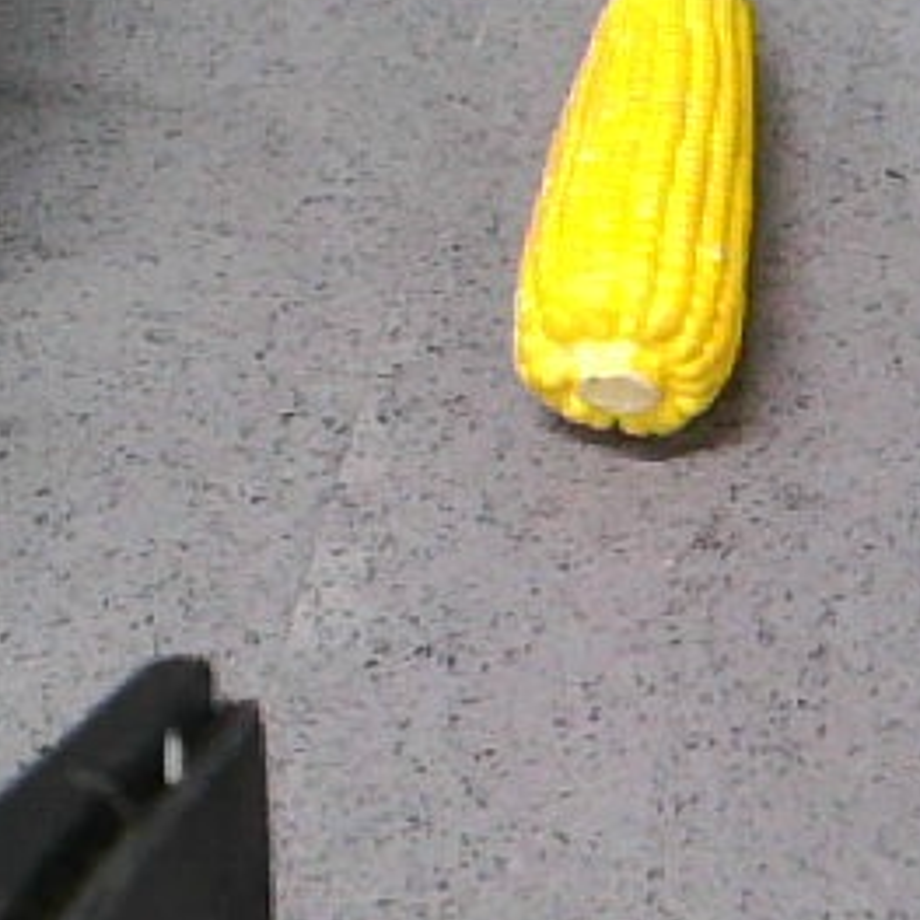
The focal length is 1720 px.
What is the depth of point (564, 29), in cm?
51.2
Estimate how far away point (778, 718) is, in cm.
33.7
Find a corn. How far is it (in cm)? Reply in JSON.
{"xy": [638, 239], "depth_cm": 37.4}
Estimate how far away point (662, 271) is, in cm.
37.0
